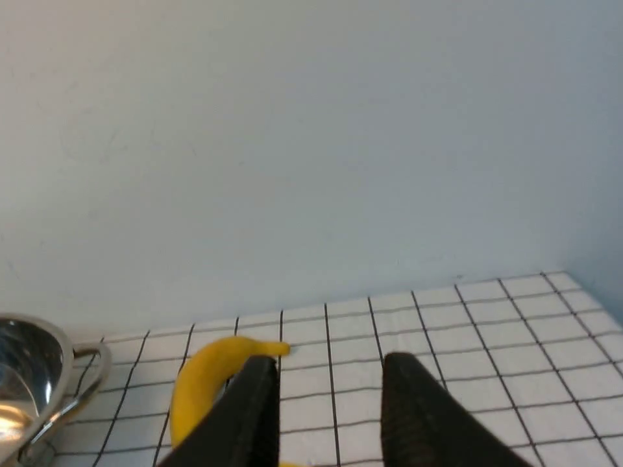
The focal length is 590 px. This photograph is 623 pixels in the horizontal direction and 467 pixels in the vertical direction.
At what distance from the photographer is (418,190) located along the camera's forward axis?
1.964 feet

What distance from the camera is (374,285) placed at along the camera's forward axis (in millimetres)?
643

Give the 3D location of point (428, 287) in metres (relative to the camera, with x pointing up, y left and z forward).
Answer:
(-0.059, -0.129, 0.646)

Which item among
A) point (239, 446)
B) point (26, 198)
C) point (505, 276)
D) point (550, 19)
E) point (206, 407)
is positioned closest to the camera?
point (239, 446)

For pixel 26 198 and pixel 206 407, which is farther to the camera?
pixel 26 198

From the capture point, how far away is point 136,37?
0.528 metres

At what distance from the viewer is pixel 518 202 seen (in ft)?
2.002

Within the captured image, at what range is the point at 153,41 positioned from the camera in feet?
1.738

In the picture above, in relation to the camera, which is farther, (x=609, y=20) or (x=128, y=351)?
(x=128, y=351)

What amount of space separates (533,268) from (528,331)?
0.381 feet

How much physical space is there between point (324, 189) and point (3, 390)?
35.4cm

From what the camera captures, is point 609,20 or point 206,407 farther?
point 609,20

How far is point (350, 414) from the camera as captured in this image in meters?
0.480

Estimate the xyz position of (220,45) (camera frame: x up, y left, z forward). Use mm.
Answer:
(169, 82, 534)

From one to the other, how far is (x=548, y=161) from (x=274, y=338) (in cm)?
32.7

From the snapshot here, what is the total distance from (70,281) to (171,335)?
122 mm

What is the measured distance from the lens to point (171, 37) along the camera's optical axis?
52.9 centimetres

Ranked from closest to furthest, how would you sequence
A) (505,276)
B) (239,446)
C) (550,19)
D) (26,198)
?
(239,446)
(550,19)
(26,198)
(505,276)

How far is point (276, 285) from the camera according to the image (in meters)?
0.636

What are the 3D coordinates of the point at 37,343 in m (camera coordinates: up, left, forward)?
(-0.097, 0.242, 0.520)

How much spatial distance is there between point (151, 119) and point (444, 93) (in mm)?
277

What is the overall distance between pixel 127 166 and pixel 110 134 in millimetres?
34

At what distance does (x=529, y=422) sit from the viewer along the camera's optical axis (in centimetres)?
44.7
